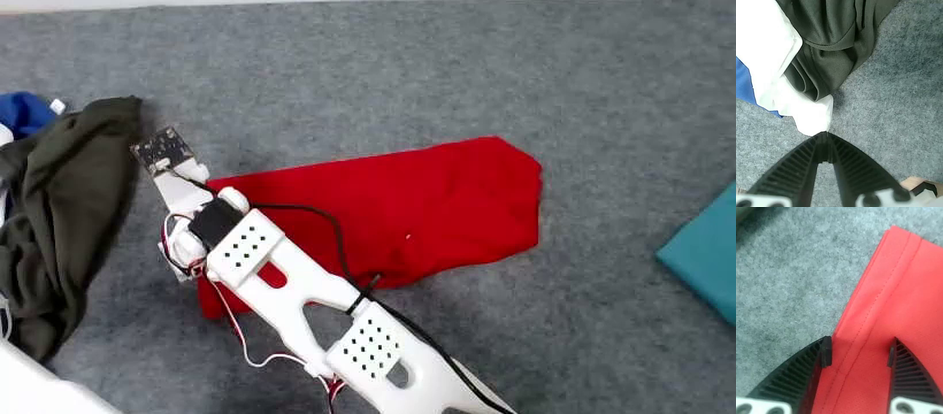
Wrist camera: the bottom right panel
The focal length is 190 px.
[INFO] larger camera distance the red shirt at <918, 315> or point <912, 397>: red shirt at <918, 315>
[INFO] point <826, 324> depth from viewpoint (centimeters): 13
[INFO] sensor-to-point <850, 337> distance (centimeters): 12
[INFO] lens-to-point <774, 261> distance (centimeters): 13
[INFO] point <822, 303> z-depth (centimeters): 13
